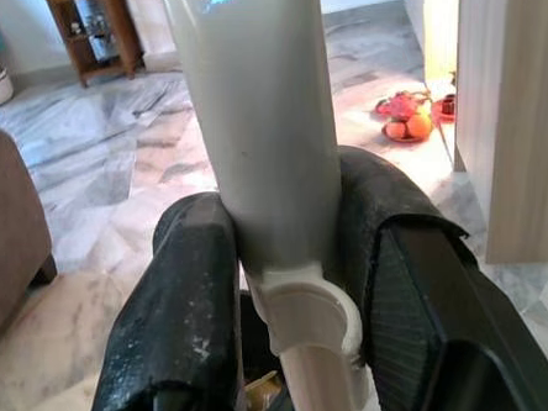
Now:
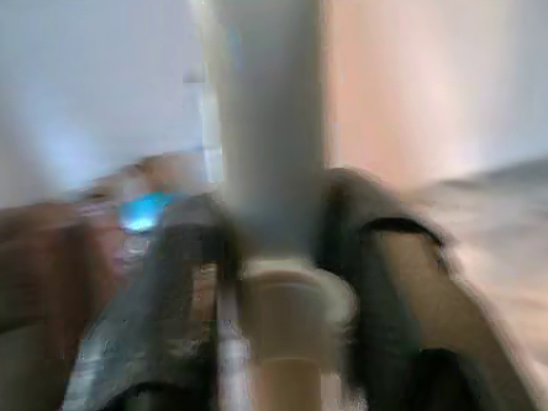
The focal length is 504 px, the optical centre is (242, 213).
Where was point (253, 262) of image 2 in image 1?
moved
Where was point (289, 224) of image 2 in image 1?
moved
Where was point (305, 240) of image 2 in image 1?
moved
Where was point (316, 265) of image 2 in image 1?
on the gripper
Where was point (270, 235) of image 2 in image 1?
moved
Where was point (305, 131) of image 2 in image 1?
moved
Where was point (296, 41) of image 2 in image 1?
moved
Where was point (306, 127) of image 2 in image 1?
moved
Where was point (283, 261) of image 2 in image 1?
moved
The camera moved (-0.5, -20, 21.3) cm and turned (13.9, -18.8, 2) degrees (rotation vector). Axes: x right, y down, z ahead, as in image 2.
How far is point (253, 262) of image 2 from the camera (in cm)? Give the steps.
Same point in image 1: it moved, so can't triangulate
Depth ≈ 8.7 cm
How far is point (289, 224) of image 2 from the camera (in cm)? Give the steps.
Same point in image 1: it moved, so can't triangulate
Depth ≈ 8.5 cm
